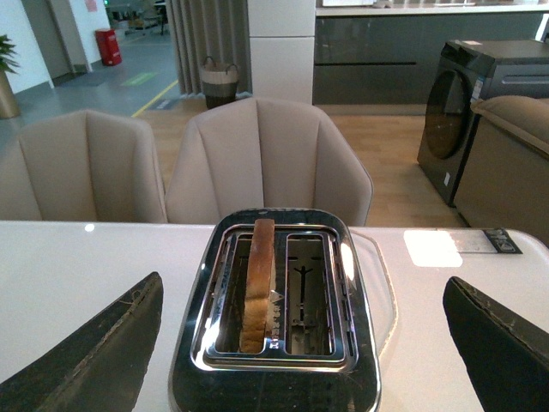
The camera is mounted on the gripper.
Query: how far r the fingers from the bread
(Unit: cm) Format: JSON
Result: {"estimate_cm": 18}
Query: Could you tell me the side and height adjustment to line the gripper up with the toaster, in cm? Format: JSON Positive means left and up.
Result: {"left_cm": 1, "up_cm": -15}
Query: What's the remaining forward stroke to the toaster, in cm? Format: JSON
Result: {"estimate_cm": 6}
